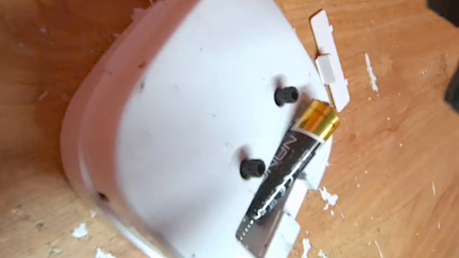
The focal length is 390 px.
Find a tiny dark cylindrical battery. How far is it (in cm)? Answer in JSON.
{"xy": [316, 125], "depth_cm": 14.8}
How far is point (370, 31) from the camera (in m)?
0.27
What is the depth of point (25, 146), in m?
0.12
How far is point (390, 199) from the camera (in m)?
0.28
